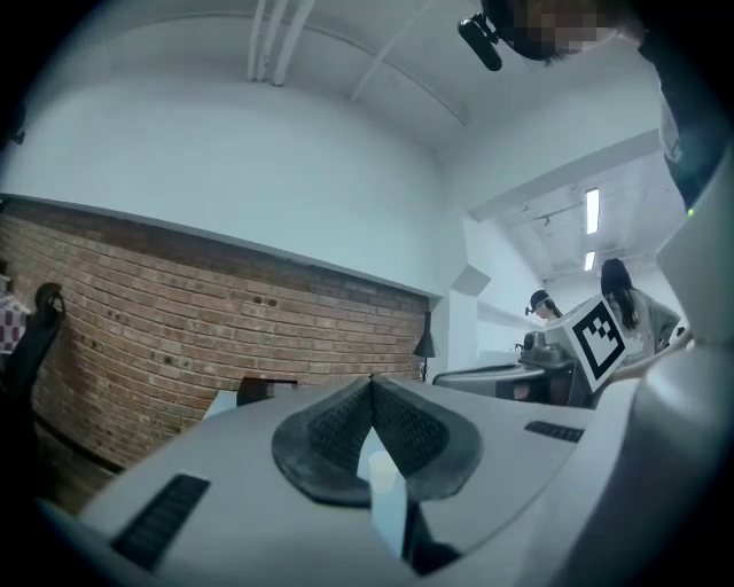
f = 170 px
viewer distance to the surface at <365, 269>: 906 millimetres
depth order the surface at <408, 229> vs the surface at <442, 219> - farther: the surface at <442, 219>
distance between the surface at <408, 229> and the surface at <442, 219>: 432 millimetres
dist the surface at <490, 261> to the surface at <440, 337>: 780 millimetres
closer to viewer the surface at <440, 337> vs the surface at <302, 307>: the surface at <302, 307>
